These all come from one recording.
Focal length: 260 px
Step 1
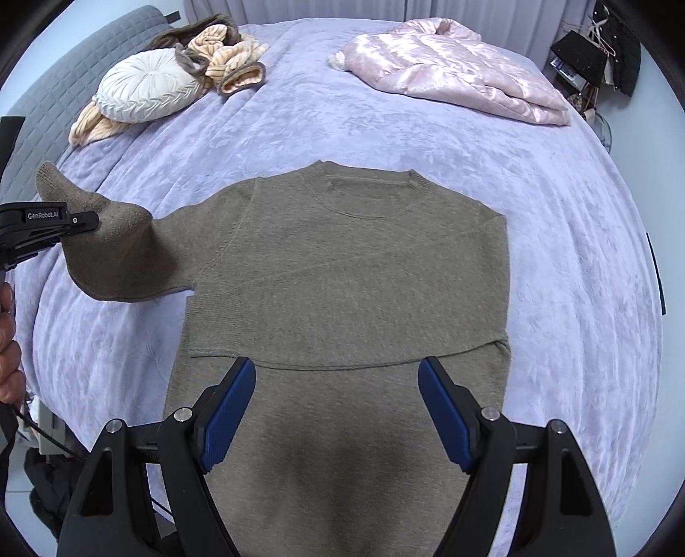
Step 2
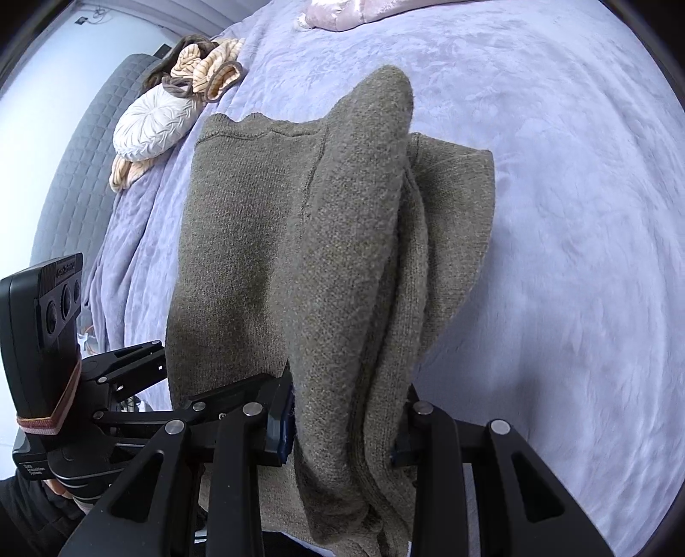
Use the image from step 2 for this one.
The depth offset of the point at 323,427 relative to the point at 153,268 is -0.462 metres.
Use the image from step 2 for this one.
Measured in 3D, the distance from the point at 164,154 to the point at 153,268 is 0.450 metres.
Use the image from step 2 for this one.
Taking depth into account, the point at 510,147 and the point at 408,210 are 0.180 metres apart.
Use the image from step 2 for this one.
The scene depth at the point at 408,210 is 0.086 metres.
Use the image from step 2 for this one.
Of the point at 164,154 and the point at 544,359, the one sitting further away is the point at 164,154.
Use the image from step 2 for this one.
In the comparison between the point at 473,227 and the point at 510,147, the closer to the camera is the point at 473,227.
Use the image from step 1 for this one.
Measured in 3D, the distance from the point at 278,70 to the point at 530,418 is 0.910 metres.
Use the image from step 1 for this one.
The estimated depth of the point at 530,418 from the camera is 0.228 metres.
